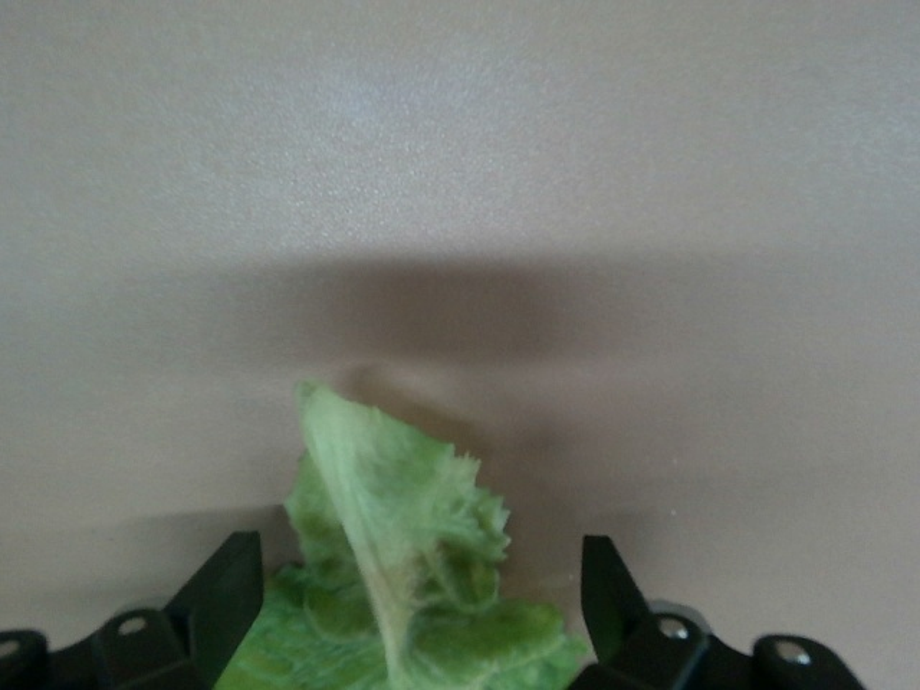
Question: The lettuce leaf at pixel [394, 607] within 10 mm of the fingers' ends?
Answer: No

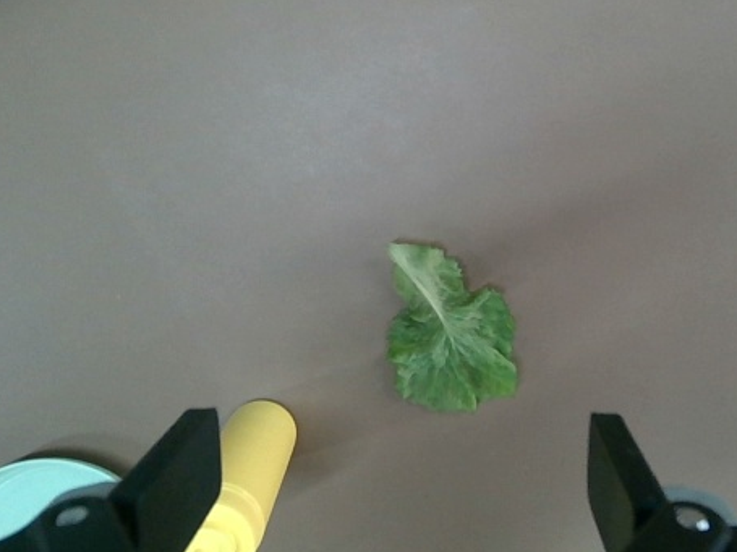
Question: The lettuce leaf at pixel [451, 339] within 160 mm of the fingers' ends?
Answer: No

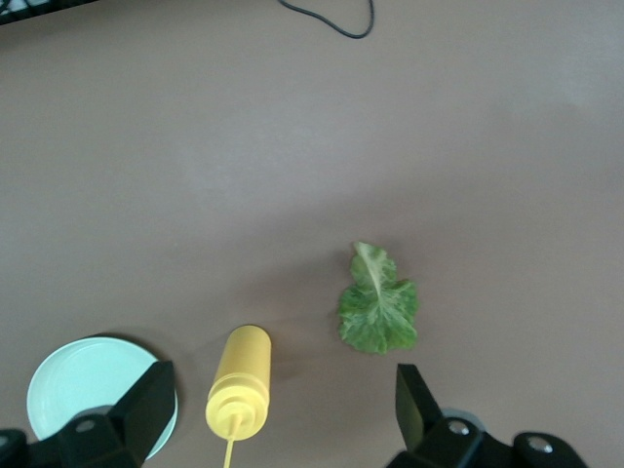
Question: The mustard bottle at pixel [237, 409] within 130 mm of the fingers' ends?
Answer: No

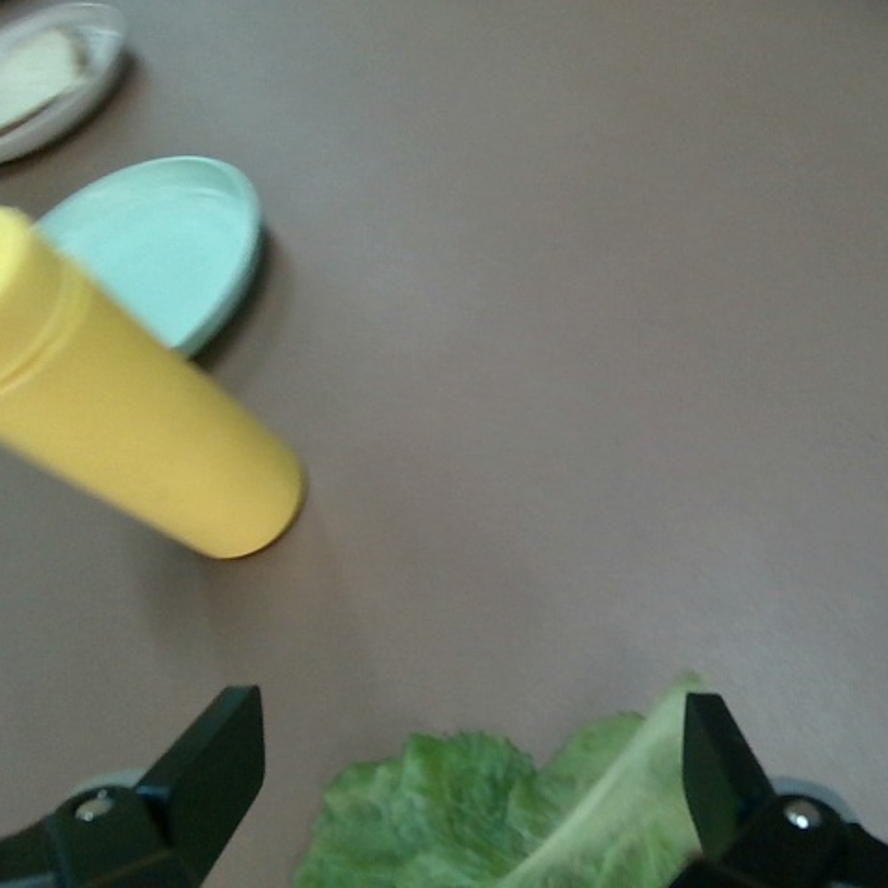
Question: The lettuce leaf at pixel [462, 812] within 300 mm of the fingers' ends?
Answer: Yes

